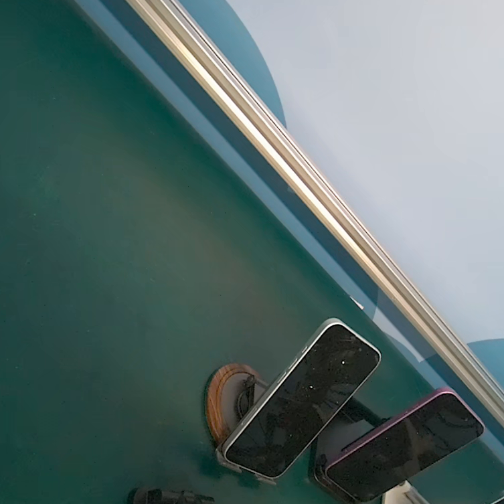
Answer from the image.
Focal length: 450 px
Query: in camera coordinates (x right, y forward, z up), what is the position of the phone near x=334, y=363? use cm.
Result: (7.0, 35.5, -4.7)
